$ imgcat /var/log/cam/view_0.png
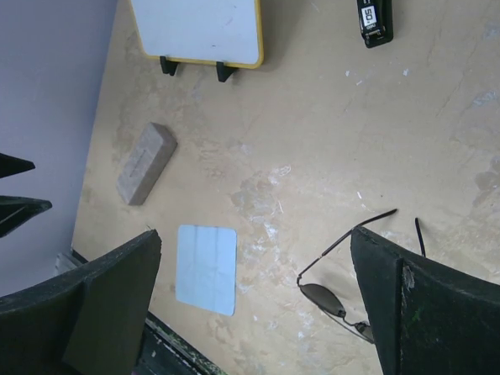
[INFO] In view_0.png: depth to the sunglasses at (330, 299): 38.3 cm.
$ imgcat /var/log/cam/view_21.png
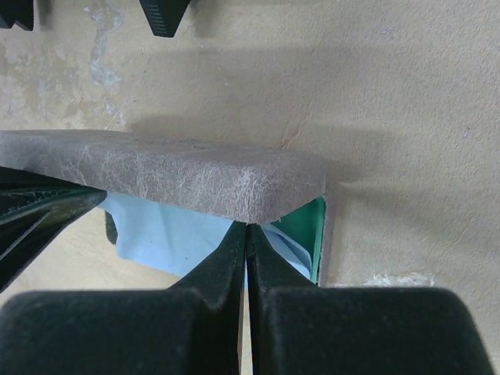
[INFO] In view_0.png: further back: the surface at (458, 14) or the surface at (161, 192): The surface at (161, 192).
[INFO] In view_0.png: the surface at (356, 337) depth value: 39.2 cm.
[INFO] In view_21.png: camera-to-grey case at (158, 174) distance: 11.5 cm.
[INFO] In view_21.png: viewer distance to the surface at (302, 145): 17.3 cm.
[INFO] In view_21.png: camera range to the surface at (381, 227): 16.2 cm.
